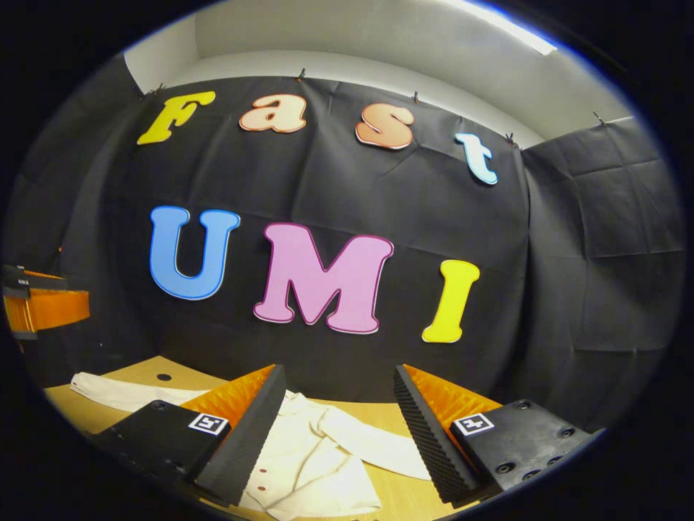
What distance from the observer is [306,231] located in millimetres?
613

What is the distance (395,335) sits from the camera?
0.651m

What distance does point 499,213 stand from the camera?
73.6 centimetres

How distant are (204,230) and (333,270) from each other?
0.412 metres

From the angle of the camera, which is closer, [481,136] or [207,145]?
[207,145]

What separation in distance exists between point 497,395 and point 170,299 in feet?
4.348

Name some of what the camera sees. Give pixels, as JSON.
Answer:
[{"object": "desk", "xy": [396, 485]}]

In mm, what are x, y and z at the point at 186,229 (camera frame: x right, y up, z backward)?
(-492, 114, -584)

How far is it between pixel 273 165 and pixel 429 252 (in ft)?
1.845

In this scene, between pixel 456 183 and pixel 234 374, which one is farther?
pixel 456 183

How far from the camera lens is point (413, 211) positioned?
26.63 inches

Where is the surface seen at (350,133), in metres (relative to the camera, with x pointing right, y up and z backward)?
(0.014, 0.486, -0.673)

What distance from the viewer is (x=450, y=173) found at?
0.714m

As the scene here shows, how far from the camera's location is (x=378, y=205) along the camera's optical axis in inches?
26.00

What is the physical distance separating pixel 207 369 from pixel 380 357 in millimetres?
583

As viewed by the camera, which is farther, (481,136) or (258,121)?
(481,136)

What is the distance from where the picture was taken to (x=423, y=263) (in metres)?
0.669

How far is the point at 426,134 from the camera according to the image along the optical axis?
0.726m
